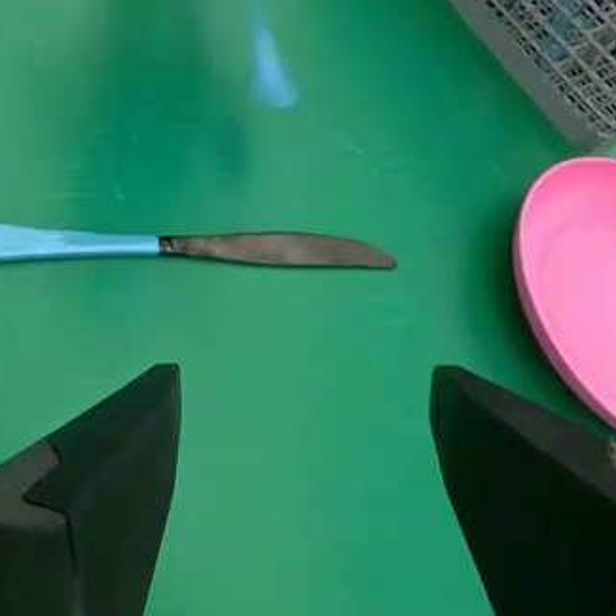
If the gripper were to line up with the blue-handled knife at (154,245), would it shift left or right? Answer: Left
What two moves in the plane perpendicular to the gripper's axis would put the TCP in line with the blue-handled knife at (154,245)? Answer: Left 56mm and down 33mm
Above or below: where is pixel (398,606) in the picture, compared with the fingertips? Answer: Below
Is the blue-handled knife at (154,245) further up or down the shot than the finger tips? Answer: Up
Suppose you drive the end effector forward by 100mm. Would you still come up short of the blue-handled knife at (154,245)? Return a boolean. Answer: True
